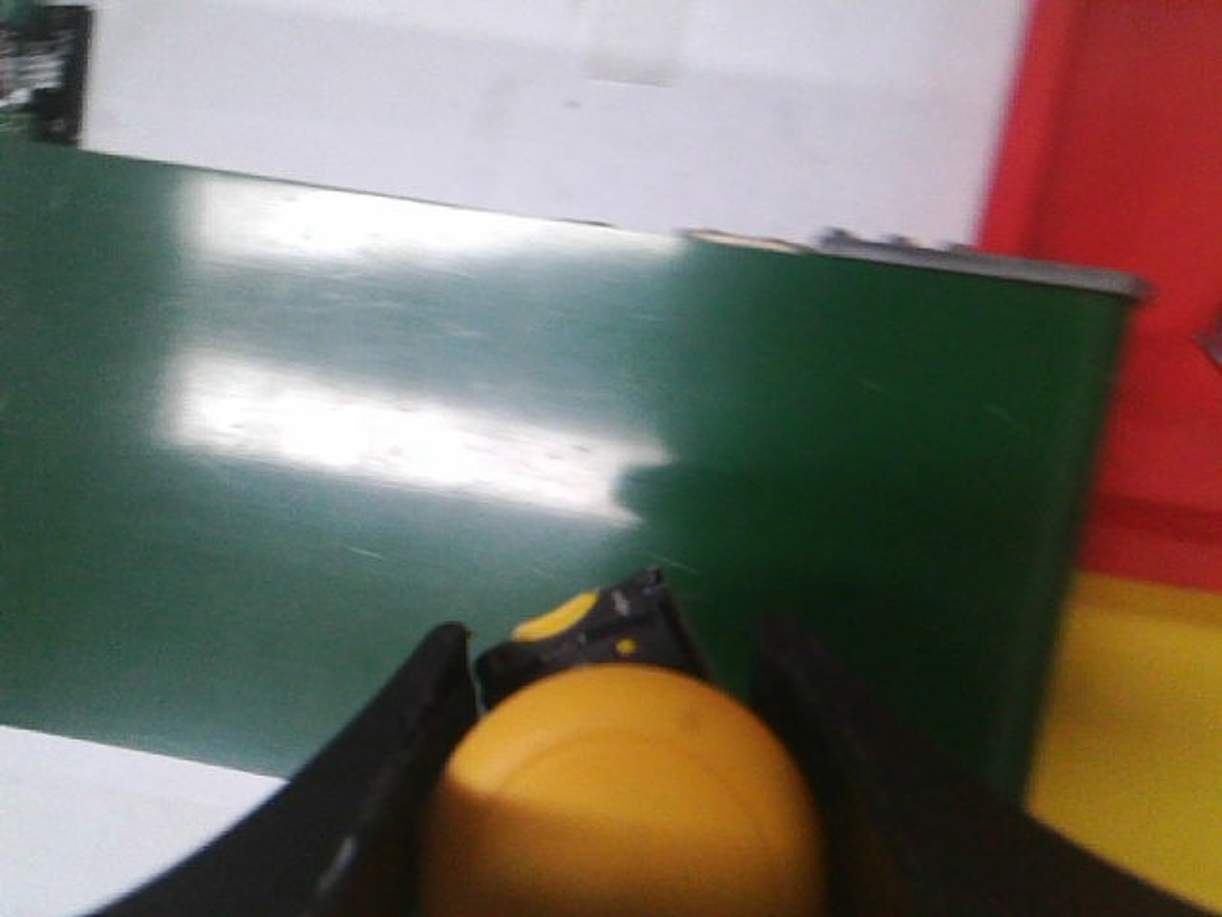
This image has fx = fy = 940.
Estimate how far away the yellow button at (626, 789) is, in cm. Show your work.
Physical size ≈ 3.3 cm
Edge pixels: (440, 789), (804, 789)
Size in pixels = 804 - 440 = 364 px
Distance from the camera = focal length * physical size / size in pixels = 940 * 3.3 / 364 = 8.5 cm
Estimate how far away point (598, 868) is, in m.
0.077
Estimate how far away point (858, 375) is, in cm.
22.3
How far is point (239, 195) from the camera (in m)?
0.239
